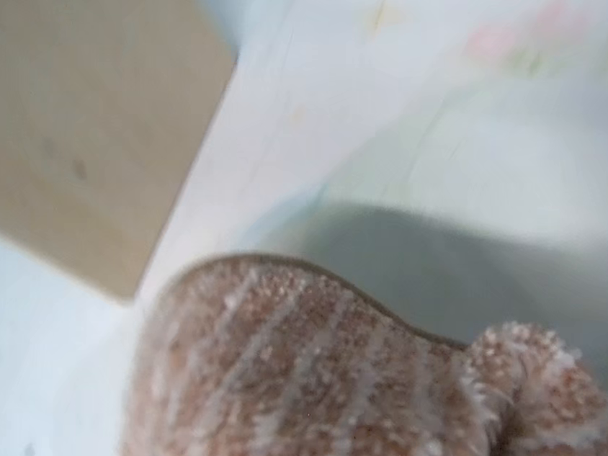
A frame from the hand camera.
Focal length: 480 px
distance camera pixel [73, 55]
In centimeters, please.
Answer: 22.1
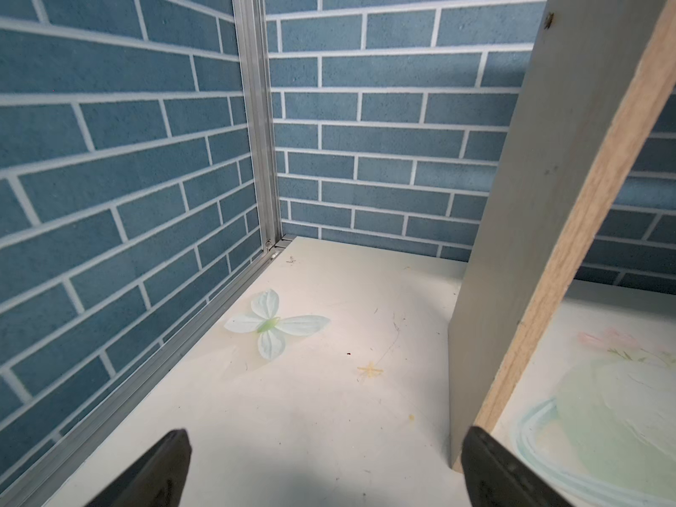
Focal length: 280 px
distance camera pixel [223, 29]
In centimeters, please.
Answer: 39.2
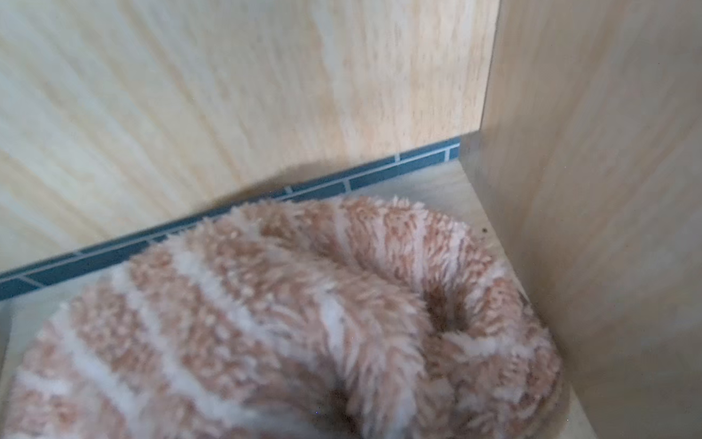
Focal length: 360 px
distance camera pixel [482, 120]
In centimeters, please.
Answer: 11.3
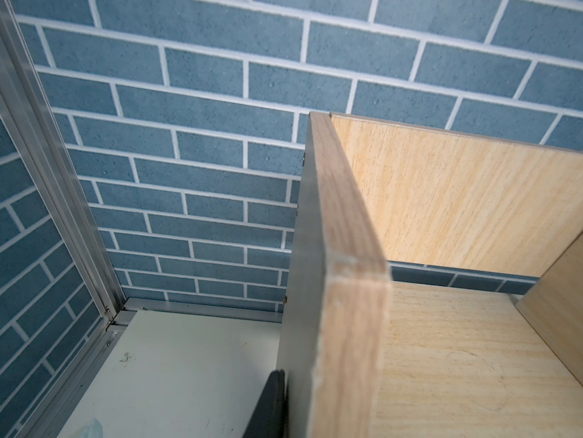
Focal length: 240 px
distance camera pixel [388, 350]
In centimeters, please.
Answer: 17.0
